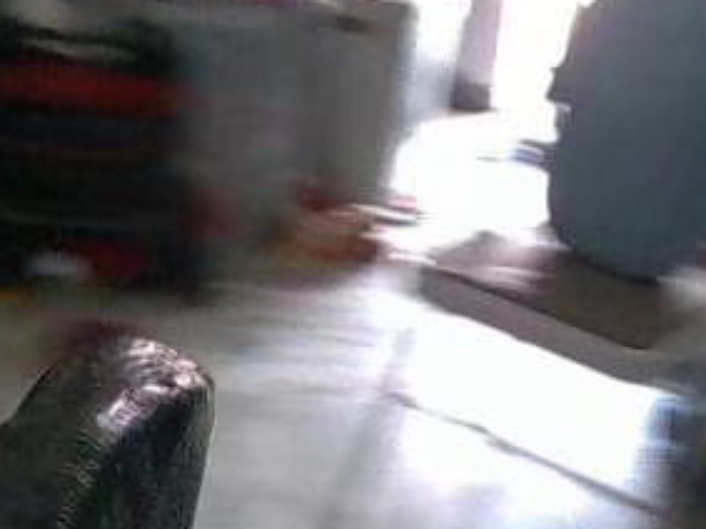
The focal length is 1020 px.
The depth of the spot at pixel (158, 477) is 8.3 cm.
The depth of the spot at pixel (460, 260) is 117.0 cm.
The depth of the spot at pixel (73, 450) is 7.4 cm.
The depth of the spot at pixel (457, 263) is 116.2 cm.
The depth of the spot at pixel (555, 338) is 106.3 cm.
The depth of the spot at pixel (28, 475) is 7.1 cm.
